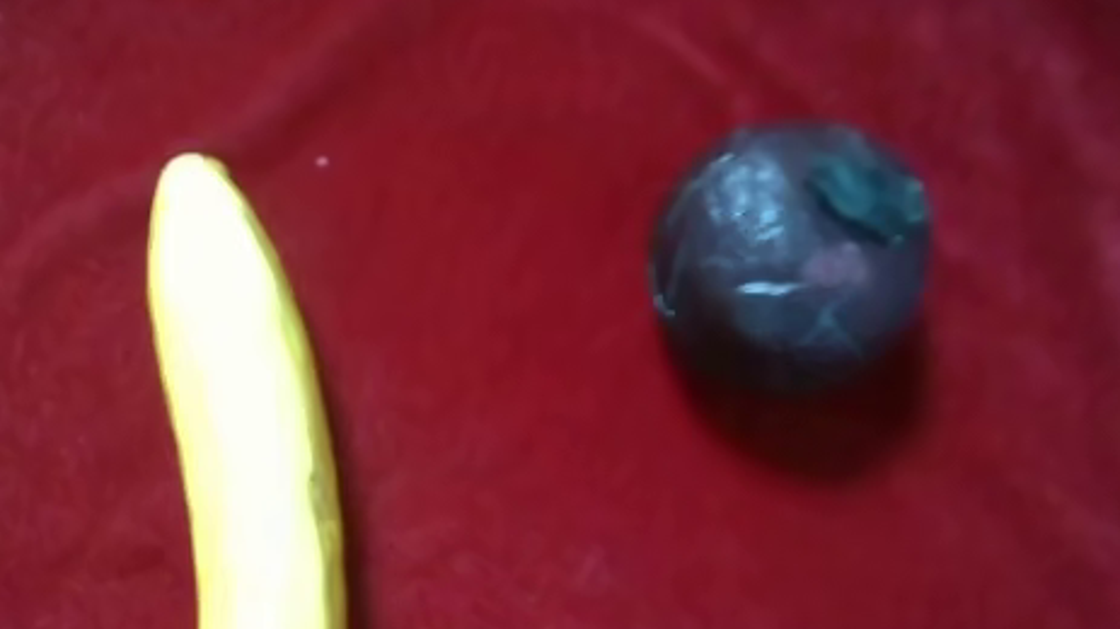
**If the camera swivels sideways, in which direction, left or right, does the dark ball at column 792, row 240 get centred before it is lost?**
right

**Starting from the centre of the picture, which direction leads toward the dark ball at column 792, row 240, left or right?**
right

